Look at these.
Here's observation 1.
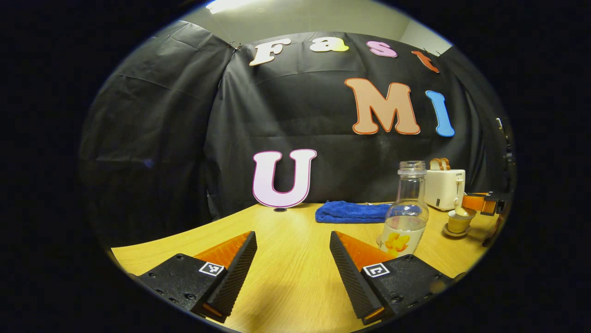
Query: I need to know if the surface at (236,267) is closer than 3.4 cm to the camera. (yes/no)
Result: no
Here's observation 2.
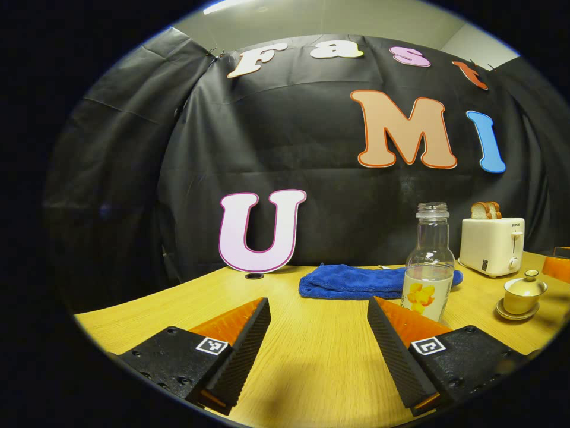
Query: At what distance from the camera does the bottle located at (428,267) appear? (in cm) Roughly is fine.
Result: 16
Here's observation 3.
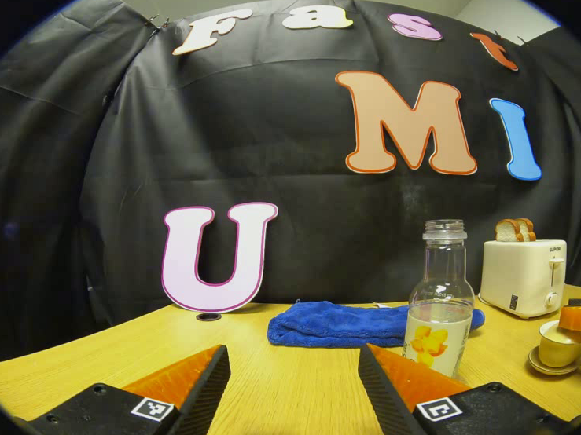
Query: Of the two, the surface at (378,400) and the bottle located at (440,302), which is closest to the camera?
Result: surface at (378,400)
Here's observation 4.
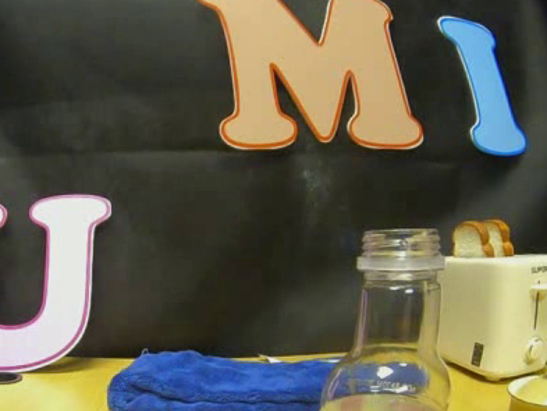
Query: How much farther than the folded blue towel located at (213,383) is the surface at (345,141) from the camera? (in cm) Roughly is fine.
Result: 32
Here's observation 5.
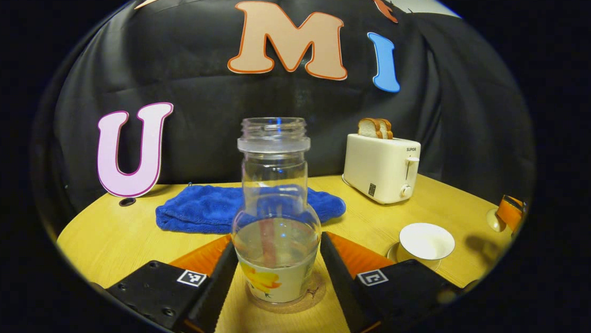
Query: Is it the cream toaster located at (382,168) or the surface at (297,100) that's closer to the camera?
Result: cream toaster located at (382,168)
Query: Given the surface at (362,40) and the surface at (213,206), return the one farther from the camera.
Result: surface at (362,40)
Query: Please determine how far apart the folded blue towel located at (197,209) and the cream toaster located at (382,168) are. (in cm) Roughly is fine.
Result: 36
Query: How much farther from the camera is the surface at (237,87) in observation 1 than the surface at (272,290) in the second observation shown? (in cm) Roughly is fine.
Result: 38
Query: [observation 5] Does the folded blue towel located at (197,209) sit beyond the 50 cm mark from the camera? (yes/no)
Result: no
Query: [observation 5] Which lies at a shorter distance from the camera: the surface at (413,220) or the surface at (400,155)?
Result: surface at (413,220)
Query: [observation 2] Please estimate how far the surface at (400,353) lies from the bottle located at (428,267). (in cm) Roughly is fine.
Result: 16
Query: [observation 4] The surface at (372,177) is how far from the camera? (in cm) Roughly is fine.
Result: 76
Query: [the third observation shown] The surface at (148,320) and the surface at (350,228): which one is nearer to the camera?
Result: surface at (148,320)
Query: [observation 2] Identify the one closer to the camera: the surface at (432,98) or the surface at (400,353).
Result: surface at (400,353)
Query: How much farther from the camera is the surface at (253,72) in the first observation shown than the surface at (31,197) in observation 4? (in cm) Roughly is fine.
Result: 13
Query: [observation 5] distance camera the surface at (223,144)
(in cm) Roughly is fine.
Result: 46
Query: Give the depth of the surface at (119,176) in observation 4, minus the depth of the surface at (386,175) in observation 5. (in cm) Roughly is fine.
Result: 35
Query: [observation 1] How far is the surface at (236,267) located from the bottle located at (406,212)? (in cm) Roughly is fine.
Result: 18
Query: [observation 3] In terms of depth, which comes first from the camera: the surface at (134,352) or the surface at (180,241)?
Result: surface at (134,352)
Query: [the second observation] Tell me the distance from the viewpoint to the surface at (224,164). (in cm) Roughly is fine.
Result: 77
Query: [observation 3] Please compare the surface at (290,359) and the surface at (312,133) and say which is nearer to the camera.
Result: surface at (290,359)
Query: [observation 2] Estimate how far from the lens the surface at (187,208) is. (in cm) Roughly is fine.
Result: 79
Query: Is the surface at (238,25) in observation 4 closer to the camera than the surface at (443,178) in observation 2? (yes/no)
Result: no
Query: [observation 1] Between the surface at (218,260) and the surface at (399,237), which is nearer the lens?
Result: surface at (218,260)
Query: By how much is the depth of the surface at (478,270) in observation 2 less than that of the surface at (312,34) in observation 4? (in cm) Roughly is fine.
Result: 49
